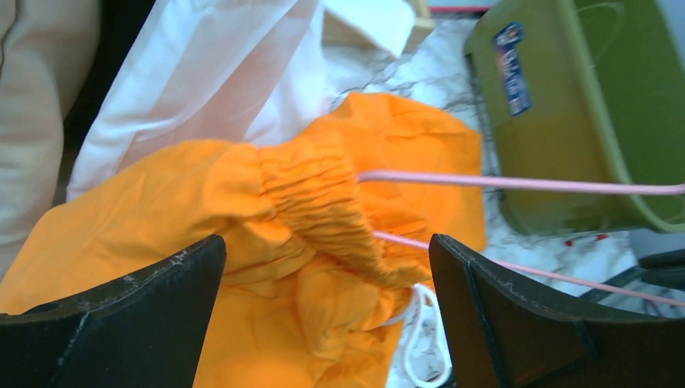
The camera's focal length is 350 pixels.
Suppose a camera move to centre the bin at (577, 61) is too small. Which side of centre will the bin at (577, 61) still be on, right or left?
right
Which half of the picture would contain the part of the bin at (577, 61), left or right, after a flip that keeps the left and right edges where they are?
right
